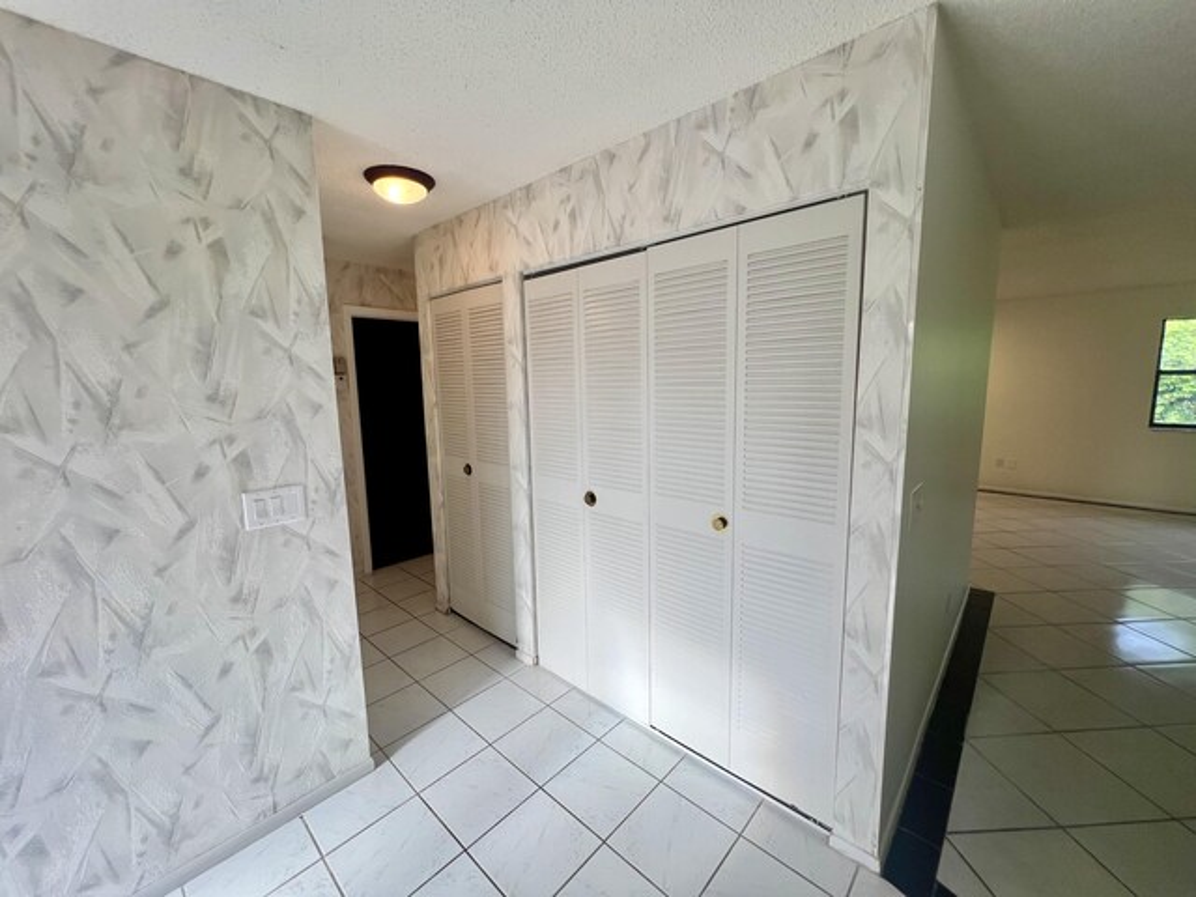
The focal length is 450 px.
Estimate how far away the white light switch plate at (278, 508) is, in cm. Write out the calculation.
Edge pixels: (241, 512), (306, 501)
Physical size ≈ 22.1 cm
Size in the image = √((306 − 241)² + (512 − 501)²) = 66 px
Distance from the camera = focal length × physical size ÷ size in the image = 450 × 22.1 ÷ 66 = 150.7 cm
